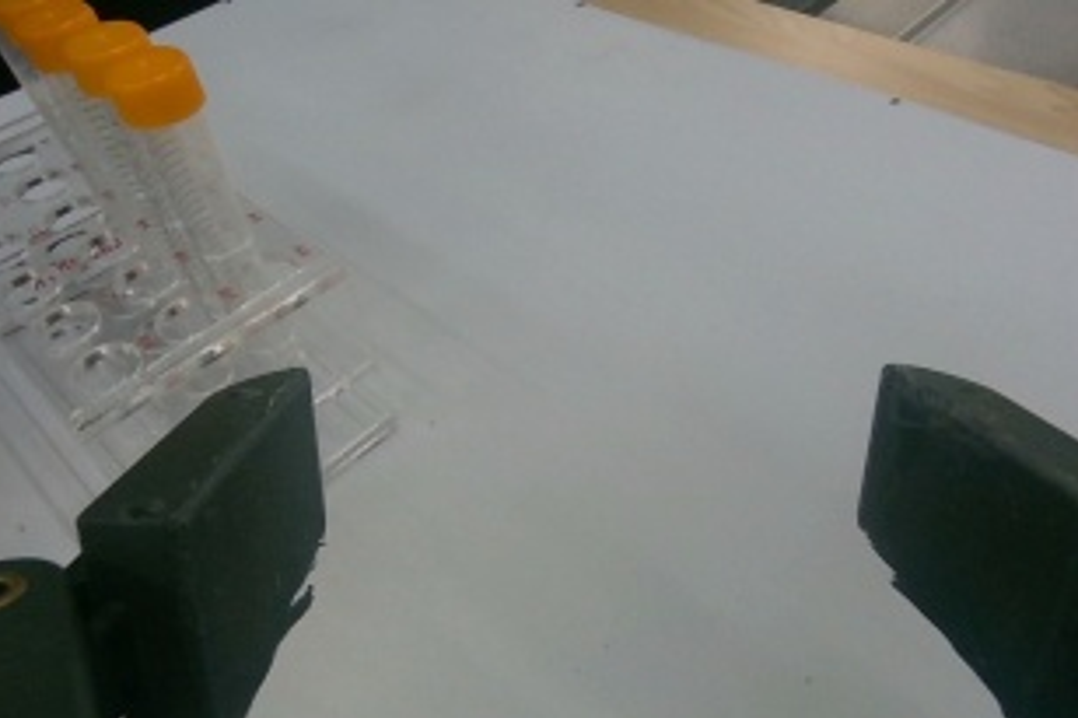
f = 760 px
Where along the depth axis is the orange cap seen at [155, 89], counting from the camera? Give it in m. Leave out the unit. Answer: 0.178
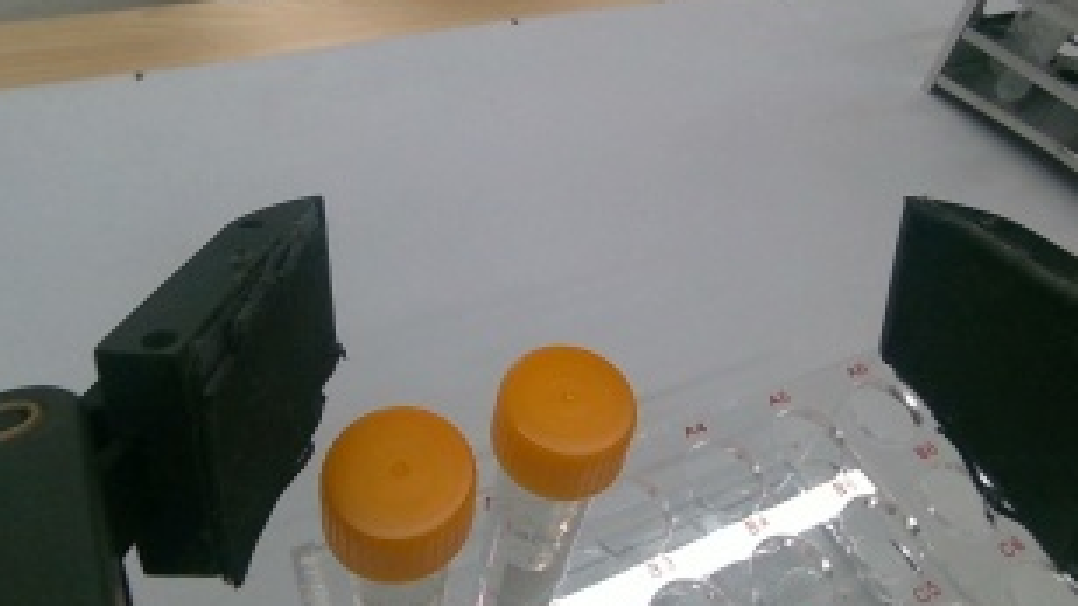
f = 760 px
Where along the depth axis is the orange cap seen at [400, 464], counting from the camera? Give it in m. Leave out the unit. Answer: 0.102
